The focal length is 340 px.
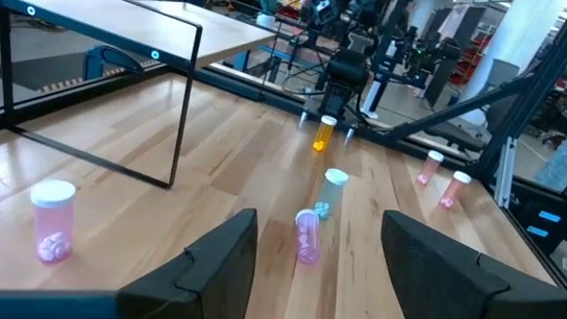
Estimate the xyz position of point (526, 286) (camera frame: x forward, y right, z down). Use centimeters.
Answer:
(5.9, 4.5, 2.3)

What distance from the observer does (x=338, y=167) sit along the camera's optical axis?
0.575 metres

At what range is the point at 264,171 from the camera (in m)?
0.485

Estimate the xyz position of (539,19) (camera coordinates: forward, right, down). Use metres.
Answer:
(3.660, 2.849, -1.560)

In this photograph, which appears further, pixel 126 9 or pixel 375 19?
pixel 375 19

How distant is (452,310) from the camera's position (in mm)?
67

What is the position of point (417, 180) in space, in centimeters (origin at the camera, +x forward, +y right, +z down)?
(62.6, 25.3, 4.0)

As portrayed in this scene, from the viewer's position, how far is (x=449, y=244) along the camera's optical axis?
78 mm

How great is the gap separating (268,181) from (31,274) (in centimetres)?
27.7

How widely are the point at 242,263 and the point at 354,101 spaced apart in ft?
2.317

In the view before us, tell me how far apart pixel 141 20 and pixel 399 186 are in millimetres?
459

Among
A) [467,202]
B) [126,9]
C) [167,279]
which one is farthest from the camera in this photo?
[467,202]

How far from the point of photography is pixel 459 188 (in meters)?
0.544

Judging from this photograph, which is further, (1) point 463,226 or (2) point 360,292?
(1) point 463,226

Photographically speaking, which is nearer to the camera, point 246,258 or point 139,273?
point 246,258

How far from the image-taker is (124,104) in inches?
21.45

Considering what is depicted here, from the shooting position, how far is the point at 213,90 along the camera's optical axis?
2.402 feet

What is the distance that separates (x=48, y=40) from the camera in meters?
3.269

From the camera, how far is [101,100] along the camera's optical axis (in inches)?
20.97

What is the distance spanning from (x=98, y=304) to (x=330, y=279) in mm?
322

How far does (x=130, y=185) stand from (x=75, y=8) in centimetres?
19.1

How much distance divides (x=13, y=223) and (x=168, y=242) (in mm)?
123

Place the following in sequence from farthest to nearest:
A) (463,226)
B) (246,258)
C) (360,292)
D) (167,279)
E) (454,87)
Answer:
(454,87) > (463,226) > (360,292) > (246,258) > (167,279)
